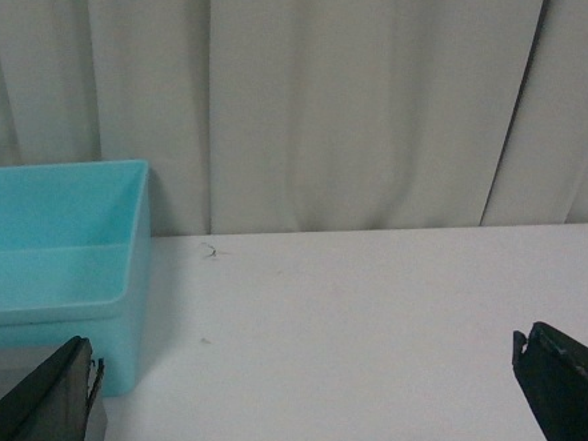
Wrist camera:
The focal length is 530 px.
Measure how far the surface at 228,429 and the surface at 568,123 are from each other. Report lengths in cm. 45.5 cm
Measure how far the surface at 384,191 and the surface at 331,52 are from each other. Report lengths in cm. 17.6 cm
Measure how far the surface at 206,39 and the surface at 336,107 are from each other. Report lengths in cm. 14.8 cm
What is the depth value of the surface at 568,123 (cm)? 57.2 cm
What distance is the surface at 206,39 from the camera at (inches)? 19.5 in
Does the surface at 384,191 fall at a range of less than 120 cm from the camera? yes
